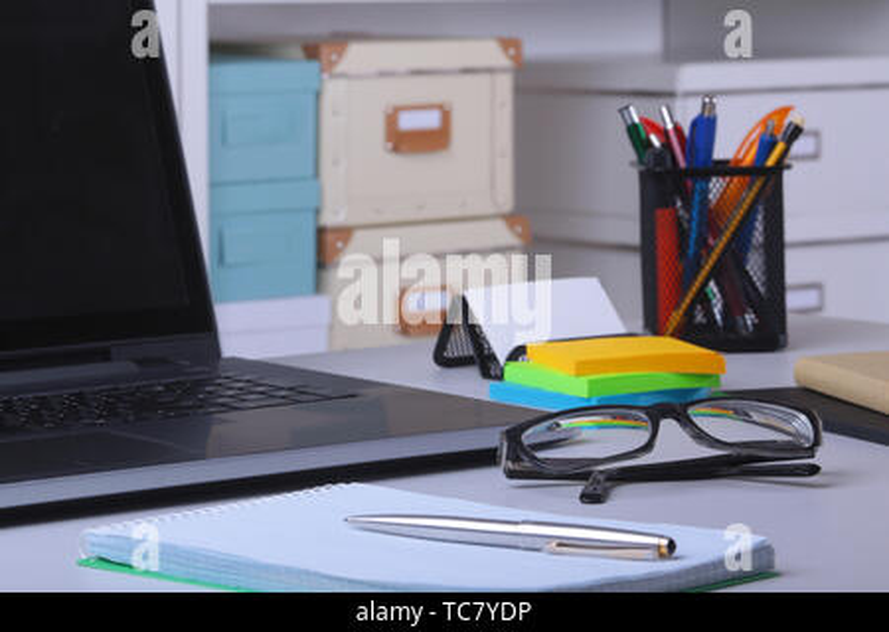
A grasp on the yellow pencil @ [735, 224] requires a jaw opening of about 6 mm.
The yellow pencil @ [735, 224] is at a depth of 1347 mm.
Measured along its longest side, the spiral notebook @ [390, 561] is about 232 mm.
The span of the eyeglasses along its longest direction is 129 mm.
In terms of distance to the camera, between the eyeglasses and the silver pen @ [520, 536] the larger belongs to the eyeglasses.
